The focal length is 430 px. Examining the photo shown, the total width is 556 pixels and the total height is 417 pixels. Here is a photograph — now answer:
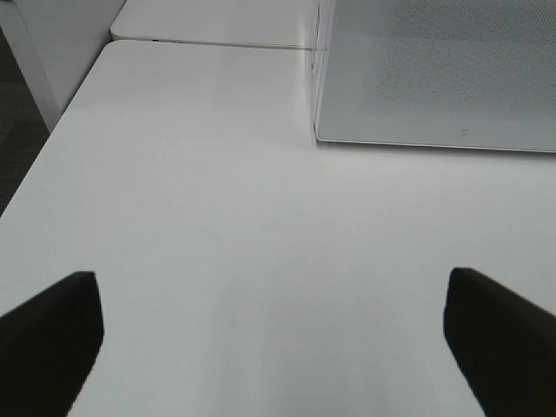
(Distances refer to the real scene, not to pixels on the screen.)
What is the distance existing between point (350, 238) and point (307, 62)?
0.32m

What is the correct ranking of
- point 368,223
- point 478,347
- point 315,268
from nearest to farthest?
point 478,347 < point 315,268 < point 368,223

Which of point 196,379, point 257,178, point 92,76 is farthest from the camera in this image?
point 92,76

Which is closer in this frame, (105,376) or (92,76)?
(105,376)

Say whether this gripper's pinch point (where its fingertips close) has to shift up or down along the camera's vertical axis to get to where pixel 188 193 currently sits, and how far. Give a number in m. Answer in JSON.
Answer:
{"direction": "up", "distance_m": 0.028}

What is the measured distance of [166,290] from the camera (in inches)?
15.37

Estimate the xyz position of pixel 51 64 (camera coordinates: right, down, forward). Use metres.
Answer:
(-0.276, -0.154, 0.533)

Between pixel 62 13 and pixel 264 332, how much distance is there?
0.47 meters

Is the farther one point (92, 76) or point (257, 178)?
point (92, 76)

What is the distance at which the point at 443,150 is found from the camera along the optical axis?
0.52 m

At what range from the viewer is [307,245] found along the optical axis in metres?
0.42

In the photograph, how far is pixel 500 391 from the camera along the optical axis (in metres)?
0.10

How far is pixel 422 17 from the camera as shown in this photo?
0.39 meters

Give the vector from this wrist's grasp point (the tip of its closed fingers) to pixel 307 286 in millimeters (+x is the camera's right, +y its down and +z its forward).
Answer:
(28, 57, 274)

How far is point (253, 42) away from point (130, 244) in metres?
0.40

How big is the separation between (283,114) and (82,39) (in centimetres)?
30.6

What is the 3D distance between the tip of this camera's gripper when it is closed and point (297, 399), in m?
0.25

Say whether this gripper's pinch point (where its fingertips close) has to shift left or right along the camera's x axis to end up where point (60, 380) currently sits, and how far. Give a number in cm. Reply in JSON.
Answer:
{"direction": "left", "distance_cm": 4.9}

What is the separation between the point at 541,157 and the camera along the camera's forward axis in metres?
0.51

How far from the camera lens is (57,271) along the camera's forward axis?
1.323 feet

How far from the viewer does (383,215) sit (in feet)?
1.47

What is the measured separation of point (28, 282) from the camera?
0.40 meters

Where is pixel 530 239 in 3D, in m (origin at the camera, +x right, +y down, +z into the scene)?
(0.253, 0.050, 0.431)

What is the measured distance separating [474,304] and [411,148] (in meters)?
0.43

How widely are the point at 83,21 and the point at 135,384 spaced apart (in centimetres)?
50.0

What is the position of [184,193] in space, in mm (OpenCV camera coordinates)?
(-101, 4, 470)
